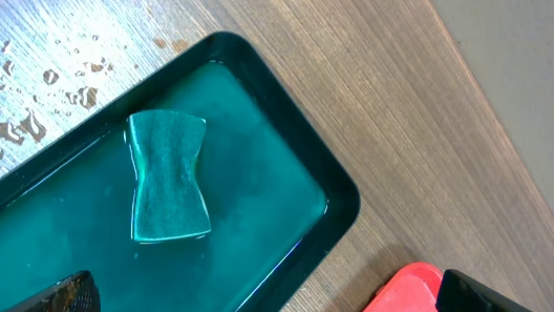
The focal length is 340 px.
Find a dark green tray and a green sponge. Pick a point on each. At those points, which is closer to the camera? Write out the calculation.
Dark green tray: pixel (222, 47), depth ≈ 27.1 cm
Green sponge: pixel (167, 131), depth ≈ 23.8 cm
Comparison: 23.8 < 27.1
Closer to the camera: green sponge
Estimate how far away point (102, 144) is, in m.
0.246
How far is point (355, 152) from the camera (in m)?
0.345
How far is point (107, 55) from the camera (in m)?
0.256
